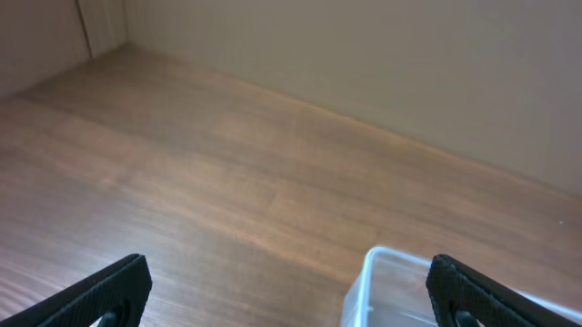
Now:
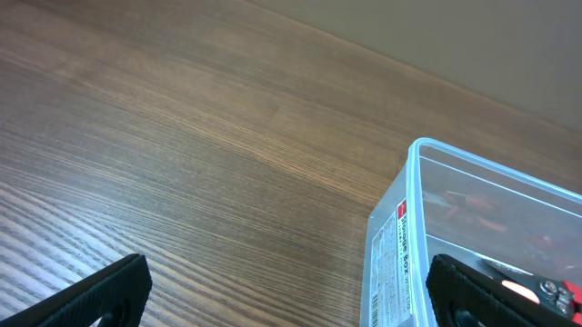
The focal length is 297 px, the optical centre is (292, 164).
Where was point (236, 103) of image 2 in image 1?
[240, 194]
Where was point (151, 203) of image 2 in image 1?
[175, 296]
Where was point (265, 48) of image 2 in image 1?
[265, 133]
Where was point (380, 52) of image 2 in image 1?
[367, 122]
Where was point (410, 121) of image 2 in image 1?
[390, 194]
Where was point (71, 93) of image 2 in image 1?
[113, 199]
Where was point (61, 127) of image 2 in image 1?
[107, 232]
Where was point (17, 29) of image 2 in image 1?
[72, 143]
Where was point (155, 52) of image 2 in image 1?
[175, 150]
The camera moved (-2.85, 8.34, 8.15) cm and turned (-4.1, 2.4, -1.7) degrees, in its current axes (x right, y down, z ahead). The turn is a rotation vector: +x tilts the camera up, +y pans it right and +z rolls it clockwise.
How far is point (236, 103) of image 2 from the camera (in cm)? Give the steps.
In image 1: (240, 194)
Lens distortion: small
Corrected for the turn = (240, 194) rotated by (4.1, -2.4, 1.7) degrees = (227, 171)
Disparity in y = 171 - 103 = 68 px
Pixels from centre = 171 - 164 = 7 px
Depth = (focal length * move down - pixels from centre * move ahead) / disparity = (297 * 8.34 - 7 * 8.15) / 68 = (2476.98 - 57.05) / 68 = 2419.93 / 68 = 35.6 cm
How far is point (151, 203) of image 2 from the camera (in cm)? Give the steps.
In image 1: (175, 296)
Lens distortion: small
Corrected for the turn = (175, 296) rotated by (4.1, -2.4, 1.7) degrees = (160, 270)
Disparity in y = 270 - 203 = 67 px
Pixels from centre = 270 - 164 = 106 px
Depth = (focal length * move down - pixels from centre * move ahead) / disparity = (297 * 8.34 - 106 * 8.15) / 67 = (2476.98 - 863.9) / 67 = 1613.08 / 67 = 24.1 cm
